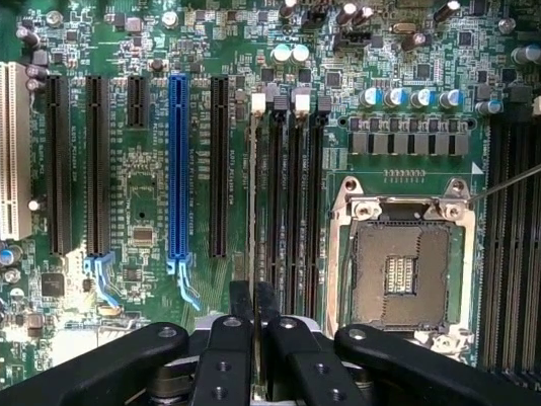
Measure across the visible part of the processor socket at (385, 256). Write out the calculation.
Real size ≈ 7.6 cm
Edges: (327, 255), (472, 258)
Size in the image = √((472 - 327)² + (258 - 255)²) = 145 px
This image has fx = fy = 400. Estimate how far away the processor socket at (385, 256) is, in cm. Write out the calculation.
Depth = focal length · real size / size in the image = 400 · 7.6 / 145 = 21.0 cm
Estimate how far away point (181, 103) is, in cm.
19.0
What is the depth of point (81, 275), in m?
0.207
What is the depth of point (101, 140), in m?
0.194
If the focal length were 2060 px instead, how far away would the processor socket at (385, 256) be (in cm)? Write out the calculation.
Depth = focal length · real size / size in the image = 2060 · 7.6 / 145 = 108.0 cm
